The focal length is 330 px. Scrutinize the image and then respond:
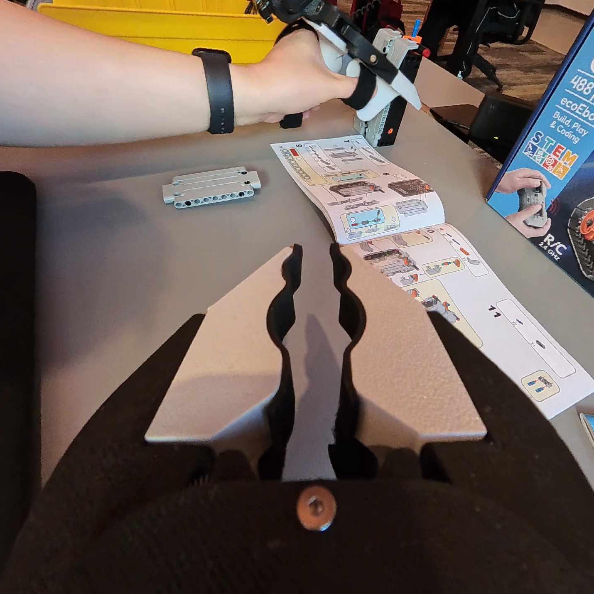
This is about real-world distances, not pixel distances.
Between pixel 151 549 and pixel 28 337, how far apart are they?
0.21 m

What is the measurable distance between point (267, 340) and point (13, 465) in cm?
16.5

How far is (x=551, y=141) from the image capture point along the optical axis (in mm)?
272

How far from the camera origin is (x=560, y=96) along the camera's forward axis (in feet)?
0.83

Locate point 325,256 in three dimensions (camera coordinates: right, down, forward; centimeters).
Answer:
(2.8, -3.7, 28.8)

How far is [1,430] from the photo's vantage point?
17.9 cm

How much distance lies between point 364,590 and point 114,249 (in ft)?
0.93

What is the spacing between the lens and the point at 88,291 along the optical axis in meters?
0.25

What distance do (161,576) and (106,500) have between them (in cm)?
1.8

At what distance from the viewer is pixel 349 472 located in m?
0.19

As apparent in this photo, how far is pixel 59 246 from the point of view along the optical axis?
0.27 meters

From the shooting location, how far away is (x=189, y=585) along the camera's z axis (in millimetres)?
47

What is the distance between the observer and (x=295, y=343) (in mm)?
237

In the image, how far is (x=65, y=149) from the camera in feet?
1.15

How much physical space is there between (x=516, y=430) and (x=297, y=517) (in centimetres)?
4.4

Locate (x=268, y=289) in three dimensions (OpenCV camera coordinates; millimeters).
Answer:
(-8, -3, 105)

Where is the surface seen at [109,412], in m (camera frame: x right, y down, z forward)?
(-0.037, 0.023, 0.074)
